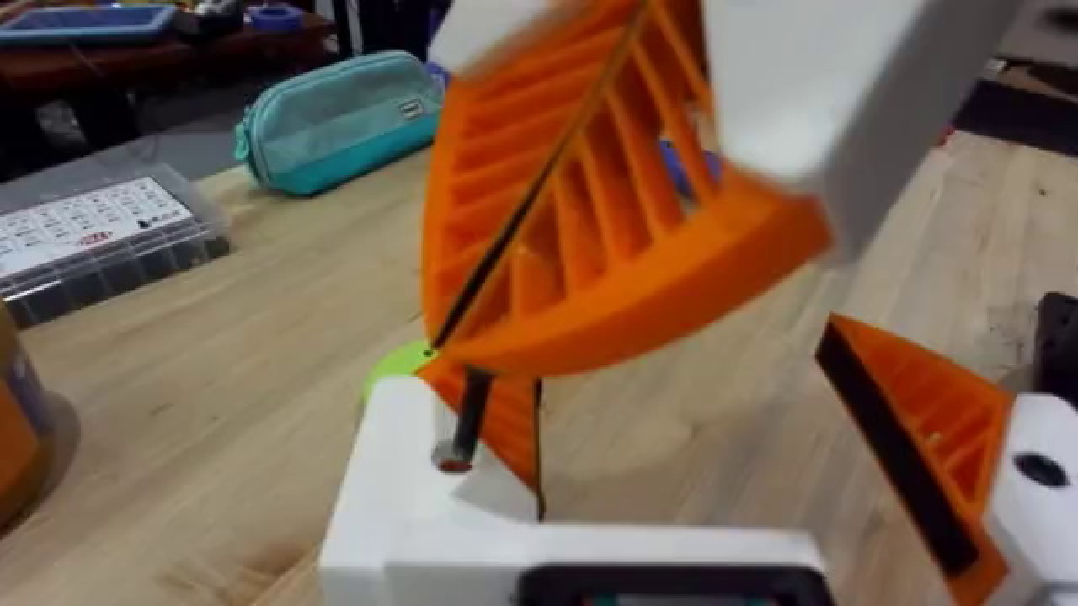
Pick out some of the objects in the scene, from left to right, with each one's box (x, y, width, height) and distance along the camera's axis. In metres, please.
blue tablet: [0, 5, 177, 40], 1.301 m
clear plastic organizer box: [0, 163, 231, 164], 0.452 m
teal pencil case: [236, 50, 207, 145], 0.595 m
green round object: [360, 340, 76, 66], 0.390 m
black plastic part: [1033, 293, 45, 113], 0.420 m

